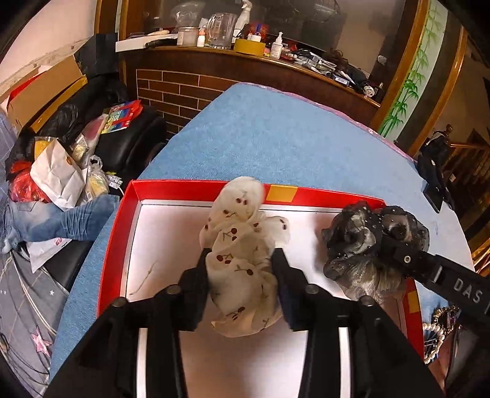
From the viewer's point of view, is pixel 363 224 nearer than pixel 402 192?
Yes

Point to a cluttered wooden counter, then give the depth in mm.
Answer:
(244, 58), 504 mm

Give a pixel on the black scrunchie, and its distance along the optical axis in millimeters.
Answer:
[367, 241], 118 millimeters

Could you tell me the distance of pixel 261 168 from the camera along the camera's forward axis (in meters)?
0.23

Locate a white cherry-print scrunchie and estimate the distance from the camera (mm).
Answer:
[241, 254], 105 mm

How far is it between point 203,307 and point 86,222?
58.9 cm

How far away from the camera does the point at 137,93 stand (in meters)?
0.73

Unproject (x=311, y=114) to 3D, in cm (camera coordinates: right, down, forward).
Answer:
(16.2, -21.9, 39.5)

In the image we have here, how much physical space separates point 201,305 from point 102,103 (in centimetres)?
93.3

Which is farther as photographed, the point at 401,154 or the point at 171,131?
the point at 171,131

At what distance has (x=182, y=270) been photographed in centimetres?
12.7

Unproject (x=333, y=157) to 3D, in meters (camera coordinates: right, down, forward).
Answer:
(0.153, -0.082, 0.289)

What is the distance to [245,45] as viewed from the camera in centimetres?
46.3

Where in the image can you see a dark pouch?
(434, 165)

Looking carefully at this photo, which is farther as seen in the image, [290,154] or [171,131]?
[171,131]

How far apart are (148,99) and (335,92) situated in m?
0.83

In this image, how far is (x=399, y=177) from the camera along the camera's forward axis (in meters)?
0.33

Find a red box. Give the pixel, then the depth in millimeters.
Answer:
[195,185], 150 millimeters

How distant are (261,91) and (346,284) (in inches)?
18.60

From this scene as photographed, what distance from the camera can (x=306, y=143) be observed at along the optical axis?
29.4 centimetres

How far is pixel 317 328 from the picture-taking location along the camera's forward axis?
0.05 meters

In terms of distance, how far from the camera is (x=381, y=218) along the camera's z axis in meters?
0.12
